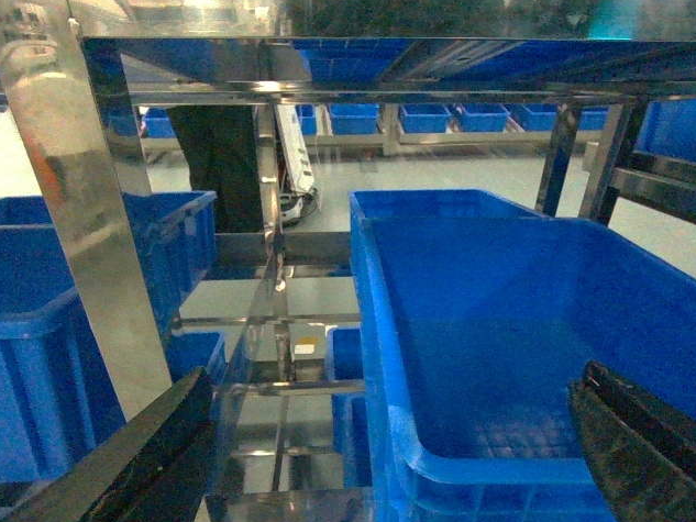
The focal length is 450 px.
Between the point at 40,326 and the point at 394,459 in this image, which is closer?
the point at 394,459

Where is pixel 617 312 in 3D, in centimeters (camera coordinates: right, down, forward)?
(33.3, 6.4, 54.1)

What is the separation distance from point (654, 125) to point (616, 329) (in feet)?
2.103

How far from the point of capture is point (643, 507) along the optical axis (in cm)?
7.9

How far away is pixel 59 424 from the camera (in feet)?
1.259

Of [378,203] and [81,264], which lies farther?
[378,203]

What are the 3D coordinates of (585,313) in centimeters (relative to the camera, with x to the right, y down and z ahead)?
(32.9, 7.4, 60.9)

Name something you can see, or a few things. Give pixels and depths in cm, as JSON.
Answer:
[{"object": "shelf", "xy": [84, 218], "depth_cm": 22.1}]

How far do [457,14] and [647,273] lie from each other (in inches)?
17.35

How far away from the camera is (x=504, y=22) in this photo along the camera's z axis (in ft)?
0.607

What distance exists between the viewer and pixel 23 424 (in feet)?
1.222

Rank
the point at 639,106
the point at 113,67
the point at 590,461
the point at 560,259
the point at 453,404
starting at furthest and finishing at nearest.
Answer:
1. the point at 639,106
2. the point at 560,259
3. the point at 453,404
4. the point at 113,67
5. the point at 590,461

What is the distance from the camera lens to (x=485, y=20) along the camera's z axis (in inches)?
7.25

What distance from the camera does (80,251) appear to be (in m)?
0.230

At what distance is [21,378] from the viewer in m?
0.364

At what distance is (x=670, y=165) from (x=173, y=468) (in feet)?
3.377

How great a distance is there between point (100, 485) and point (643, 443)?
0.090 meters

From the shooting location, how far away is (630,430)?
8.1 centimetres
